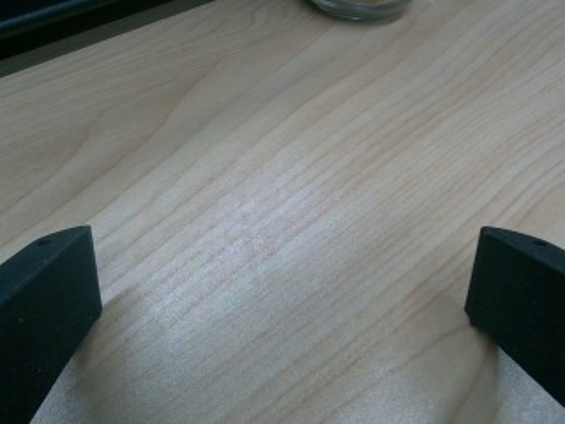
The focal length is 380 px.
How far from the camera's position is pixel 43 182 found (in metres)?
0.109

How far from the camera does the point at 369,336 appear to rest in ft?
0.299

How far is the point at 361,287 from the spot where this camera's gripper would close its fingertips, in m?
0.028

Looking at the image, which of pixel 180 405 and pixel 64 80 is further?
pixel 64 80

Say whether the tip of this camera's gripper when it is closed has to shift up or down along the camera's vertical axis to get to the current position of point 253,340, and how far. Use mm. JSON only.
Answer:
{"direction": "down", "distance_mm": 22}

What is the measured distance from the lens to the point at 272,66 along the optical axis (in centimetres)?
15.3

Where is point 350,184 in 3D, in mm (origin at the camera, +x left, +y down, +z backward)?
(-20, -8, -118)

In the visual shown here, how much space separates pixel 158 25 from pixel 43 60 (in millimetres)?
51

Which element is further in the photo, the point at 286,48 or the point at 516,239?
the point at 286,48

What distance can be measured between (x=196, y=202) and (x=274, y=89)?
5.9 centimetres

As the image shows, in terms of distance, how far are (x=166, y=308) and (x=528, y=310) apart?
7.4 cm

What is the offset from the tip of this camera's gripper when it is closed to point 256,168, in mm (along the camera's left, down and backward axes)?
(8, -21, -5)

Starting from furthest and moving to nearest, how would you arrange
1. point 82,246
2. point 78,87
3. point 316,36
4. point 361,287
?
point 316,36 → point 78,87 → point 361,287 → point 82,246

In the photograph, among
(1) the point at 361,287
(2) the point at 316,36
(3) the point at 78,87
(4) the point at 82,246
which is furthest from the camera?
(2) the point at 316,36

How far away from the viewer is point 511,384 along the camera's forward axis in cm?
8.8

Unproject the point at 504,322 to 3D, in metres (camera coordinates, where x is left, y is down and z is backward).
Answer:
(-0.043, 0.022, -0.079)

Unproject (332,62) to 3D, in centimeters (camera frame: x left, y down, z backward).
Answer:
(-2.0, -6.0, -15.7)

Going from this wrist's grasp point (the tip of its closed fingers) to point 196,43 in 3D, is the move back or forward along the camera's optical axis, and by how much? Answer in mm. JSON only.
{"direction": "forward", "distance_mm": 45}

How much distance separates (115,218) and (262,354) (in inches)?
2.15

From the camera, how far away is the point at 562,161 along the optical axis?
13.2 centimetres

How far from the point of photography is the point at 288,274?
98 mm

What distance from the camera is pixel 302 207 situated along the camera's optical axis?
4.39 inches

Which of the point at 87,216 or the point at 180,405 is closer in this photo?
the point at 180,405

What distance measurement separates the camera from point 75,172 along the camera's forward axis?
0.112m

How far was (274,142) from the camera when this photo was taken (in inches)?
5.00

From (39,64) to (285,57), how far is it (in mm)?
98

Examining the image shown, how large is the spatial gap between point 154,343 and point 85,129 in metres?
0.079
